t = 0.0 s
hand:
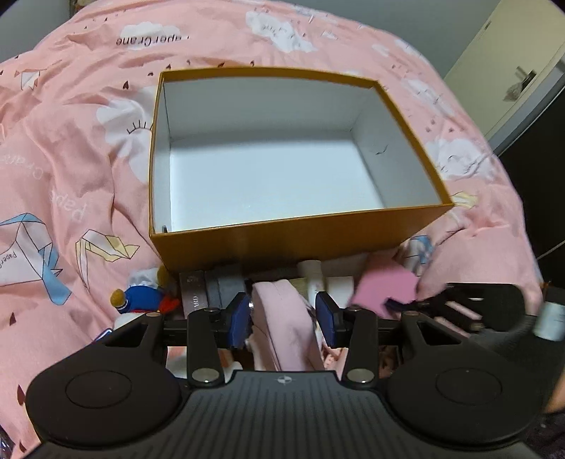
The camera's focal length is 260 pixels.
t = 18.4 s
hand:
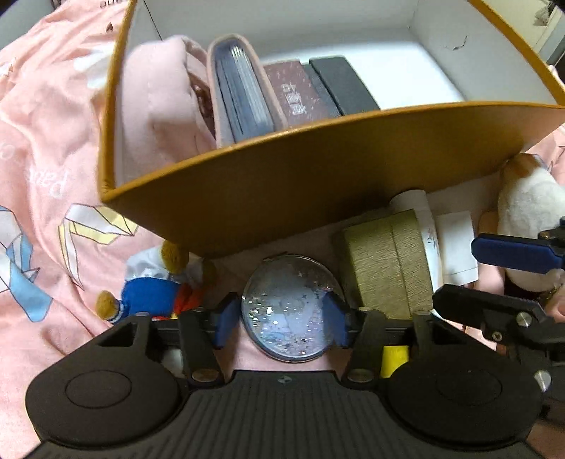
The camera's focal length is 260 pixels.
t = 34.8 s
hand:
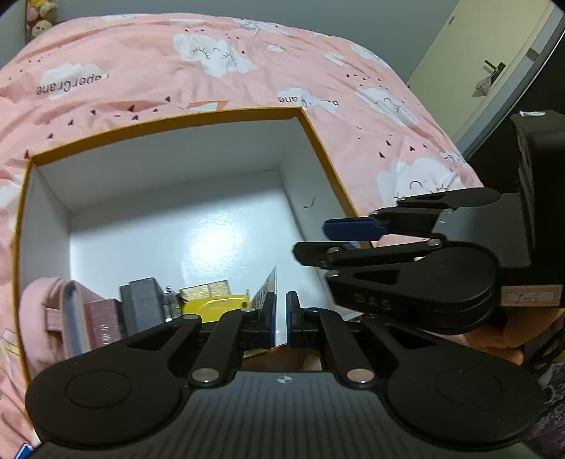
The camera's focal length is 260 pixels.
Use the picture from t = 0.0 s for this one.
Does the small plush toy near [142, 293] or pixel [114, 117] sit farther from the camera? pixel [114, 117]
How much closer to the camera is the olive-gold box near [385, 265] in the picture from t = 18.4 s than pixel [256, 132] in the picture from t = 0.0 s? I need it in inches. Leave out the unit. 9.2
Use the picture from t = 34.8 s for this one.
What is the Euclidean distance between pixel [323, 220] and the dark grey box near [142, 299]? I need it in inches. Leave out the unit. 7.1
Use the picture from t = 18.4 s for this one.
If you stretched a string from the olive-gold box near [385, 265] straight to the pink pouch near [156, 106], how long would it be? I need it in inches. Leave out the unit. 5.1
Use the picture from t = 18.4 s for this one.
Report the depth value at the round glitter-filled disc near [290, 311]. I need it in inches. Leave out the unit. 6.3
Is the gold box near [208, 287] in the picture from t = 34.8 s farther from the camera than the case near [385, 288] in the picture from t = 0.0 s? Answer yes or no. no
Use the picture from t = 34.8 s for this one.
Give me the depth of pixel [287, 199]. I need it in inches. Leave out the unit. 12.5
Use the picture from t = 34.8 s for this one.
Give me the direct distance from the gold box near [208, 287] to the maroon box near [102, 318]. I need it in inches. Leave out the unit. 3.6
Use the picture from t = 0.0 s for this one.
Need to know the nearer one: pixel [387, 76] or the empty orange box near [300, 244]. empty orange box near [300, 244]
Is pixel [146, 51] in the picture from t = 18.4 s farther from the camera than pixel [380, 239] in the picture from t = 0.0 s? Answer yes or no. no
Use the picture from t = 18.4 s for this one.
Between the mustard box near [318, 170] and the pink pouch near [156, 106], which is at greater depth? mustard box
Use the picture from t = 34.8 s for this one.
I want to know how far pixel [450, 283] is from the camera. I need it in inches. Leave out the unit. 3.6
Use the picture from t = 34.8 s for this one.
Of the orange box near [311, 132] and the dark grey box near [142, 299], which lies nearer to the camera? dark grey box
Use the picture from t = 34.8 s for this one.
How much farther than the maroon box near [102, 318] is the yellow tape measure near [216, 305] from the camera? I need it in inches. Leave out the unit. 1.8
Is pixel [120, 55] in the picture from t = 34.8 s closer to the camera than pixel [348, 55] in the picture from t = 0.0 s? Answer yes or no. yes
